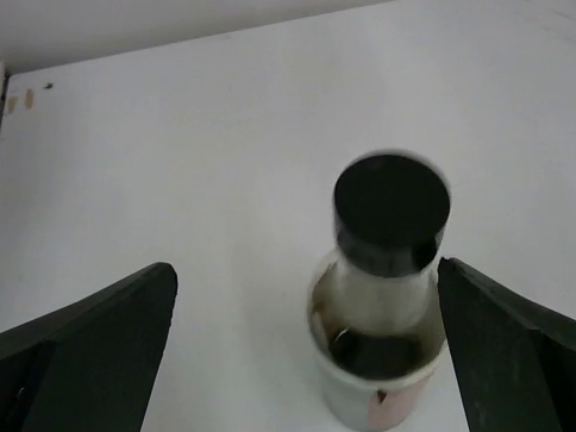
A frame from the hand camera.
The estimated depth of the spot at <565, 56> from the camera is 46.9 centimeters.
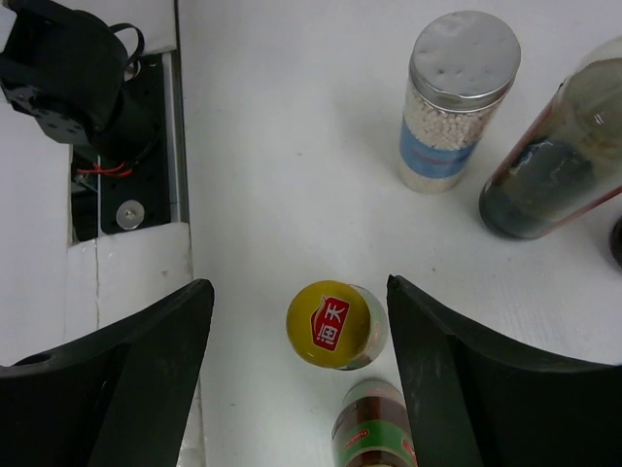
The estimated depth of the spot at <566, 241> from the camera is 31.5 centimeters.
